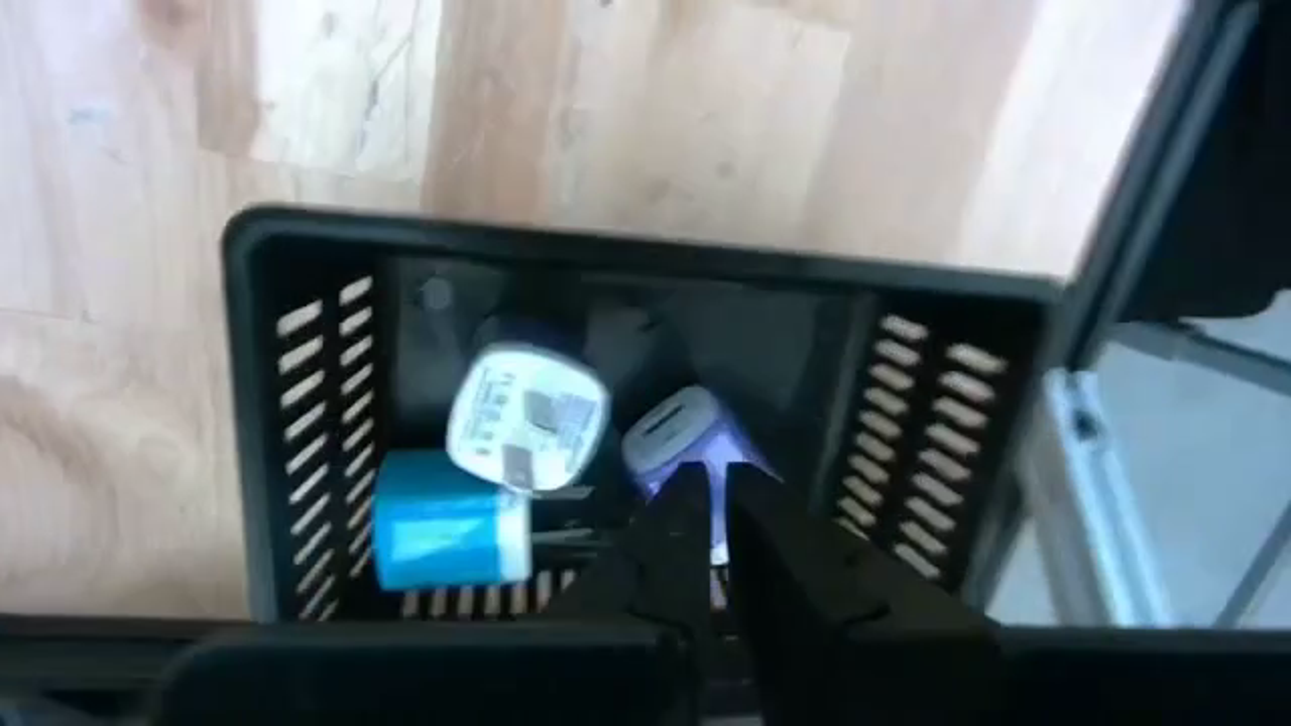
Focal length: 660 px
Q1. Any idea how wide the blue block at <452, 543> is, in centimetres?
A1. 3.4 centimetres.

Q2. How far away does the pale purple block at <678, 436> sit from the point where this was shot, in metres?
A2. 0.165 metres.

